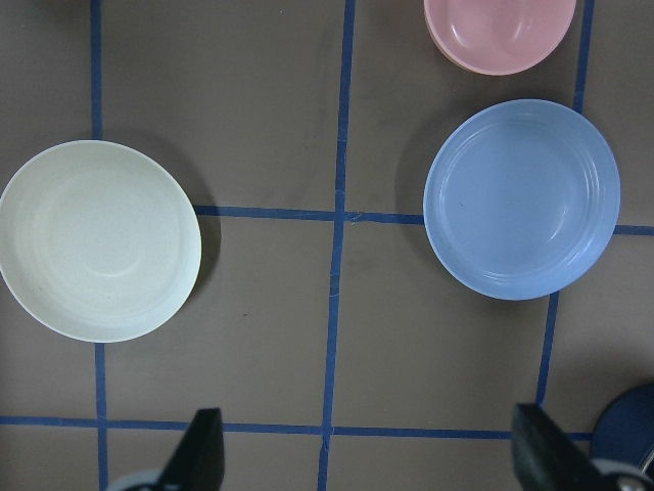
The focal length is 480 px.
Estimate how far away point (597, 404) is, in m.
0.538
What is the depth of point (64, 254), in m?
0.485
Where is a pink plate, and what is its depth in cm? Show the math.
Position in the image: (488, 36)
Endpoints: (432, 37), (562, 37)
Span in the image = 562 − 432 = 130 px
True span ≈ 11.5 cm
Depth = focal length × true span ÷ span in the image = 480 × 11.5 ÷ 130 = 42.5 cm
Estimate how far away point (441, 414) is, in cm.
53.3
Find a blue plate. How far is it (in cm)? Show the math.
Position in the image: (521, 204)
Endpoints: (450, 271), (594, 127)
Span in the image = √((594 − 450)² + (271 − 127)²) = 204 px
True span ≈ 19.8 cm
Depth = focal length × true span ÷ span in the image = 480 × 19.8 ÷ 204 = 46.6 cm
